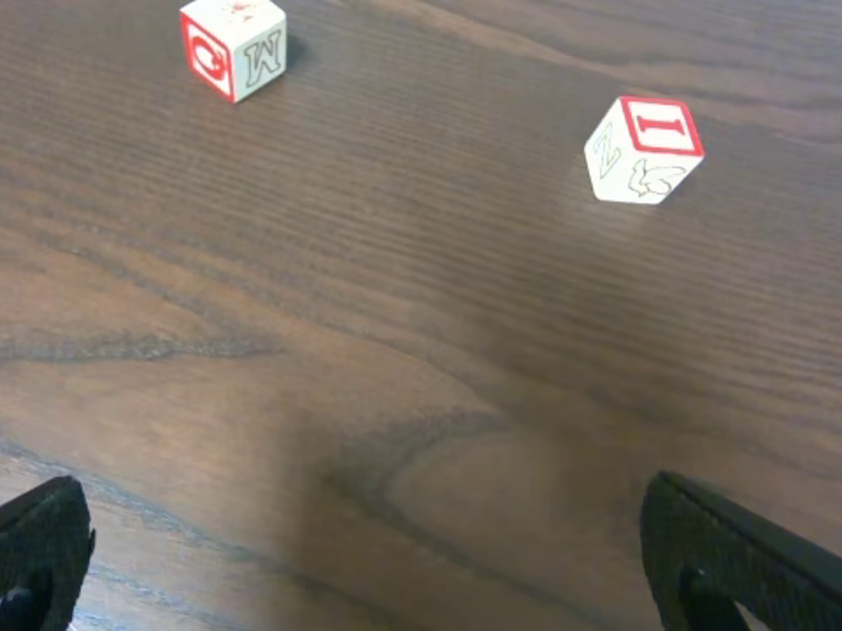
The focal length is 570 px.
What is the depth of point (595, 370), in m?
0.21
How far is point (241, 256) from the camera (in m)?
0.21
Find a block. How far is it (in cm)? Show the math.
Position in the image: (644, 149)
Edge pixels: (585, 145), (702, 155)
Size in the image = √((702 − 585)² + (155 − 145)²) = 117 px
Real size ≈ 4.6 cm
Distance = focal length × real size ÷ size in the image = 570 × 4.6 ÷ 117 = 22.4 cm
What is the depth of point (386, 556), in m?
0.17
